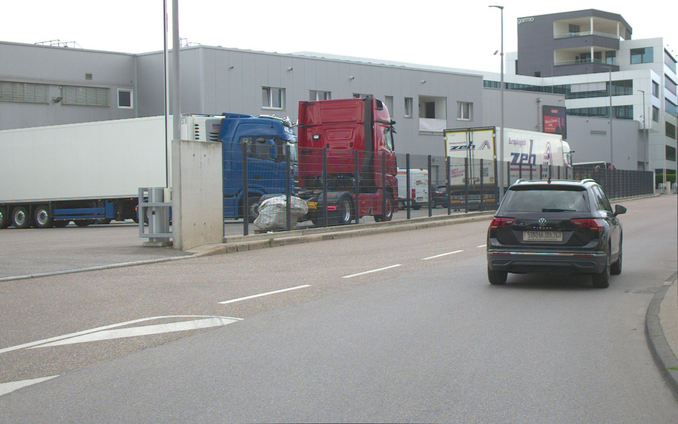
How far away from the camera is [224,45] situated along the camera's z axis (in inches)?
2810

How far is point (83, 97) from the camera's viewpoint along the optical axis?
70.9 metres

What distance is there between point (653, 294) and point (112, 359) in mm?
9422

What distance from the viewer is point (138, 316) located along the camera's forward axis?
1370cm

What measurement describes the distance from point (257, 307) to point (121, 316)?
1.93 metres

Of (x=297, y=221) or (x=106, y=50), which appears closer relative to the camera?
(x=297, y=221)

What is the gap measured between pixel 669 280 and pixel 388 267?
16.5 ft

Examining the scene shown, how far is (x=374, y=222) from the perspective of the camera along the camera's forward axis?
114 feet

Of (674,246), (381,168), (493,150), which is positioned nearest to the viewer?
(674,246)

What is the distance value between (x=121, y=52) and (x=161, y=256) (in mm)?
52112

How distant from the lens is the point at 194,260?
2267cm

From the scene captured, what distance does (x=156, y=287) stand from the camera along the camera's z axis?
17092 millimetres

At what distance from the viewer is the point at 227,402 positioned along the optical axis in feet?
27.7

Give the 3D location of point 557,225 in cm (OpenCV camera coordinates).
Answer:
(312, 26, 1716)

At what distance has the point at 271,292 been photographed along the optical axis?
16908mm

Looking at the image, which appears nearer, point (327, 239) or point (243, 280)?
point (243, 280)

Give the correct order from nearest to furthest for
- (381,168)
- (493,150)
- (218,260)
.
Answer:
1. (218,260)
2. (381,168)
3. (493,150)

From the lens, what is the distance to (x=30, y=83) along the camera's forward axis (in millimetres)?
68308

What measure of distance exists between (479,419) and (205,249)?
16.9 metres

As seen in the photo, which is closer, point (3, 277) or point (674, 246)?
point (3, 277)

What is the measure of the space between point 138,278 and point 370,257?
679cm

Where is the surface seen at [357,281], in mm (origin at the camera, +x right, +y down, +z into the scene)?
(328, 1147, 19069)

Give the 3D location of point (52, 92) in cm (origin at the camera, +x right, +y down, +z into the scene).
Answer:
(-1630, -654, 6934)
